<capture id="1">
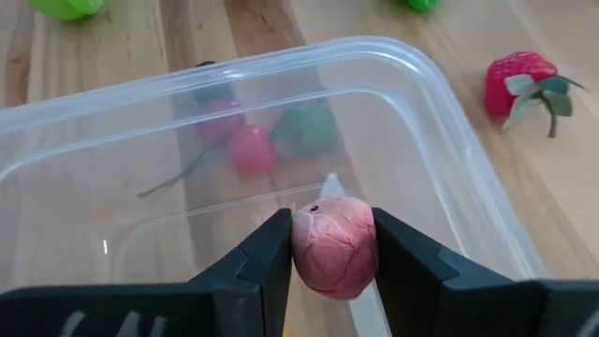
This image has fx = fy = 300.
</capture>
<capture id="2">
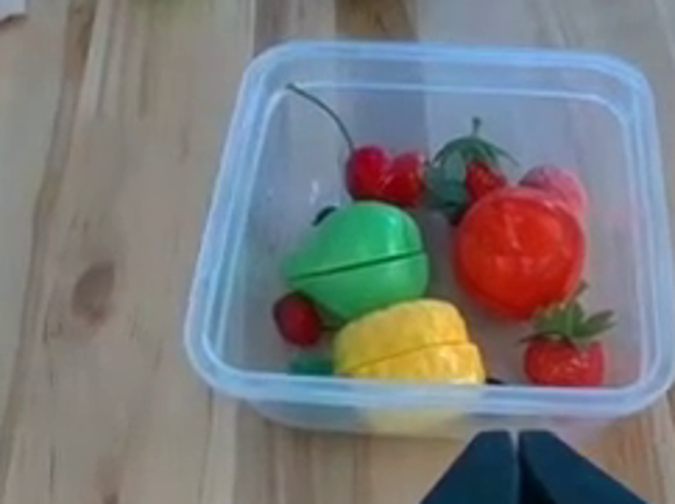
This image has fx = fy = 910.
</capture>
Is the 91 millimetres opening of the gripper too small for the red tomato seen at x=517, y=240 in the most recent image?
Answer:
Nope.
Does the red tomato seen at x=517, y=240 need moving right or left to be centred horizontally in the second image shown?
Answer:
left
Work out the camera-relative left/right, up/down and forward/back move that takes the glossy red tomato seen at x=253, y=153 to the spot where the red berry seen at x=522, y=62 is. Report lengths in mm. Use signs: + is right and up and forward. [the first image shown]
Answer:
[+133, +44, -18]
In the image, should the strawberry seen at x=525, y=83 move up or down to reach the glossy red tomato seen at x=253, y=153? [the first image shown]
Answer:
down
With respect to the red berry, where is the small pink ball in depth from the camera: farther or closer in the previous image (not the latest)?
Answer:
closer
